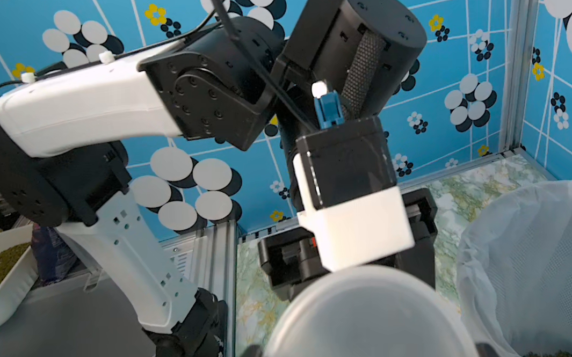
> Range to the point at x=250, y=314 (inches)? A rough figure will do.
27 inches
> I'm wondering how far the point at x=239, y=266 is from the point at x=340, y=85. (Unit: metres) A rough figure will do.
0.61 metres
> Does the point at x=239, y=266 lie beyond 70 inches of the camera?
Nope
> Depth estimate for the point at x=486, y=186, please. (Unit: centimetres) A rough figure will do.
75 centimetres
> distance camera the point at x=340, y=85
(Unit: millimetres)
207 millimetres
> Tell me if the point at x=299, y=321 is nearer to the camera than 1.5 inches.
Nope
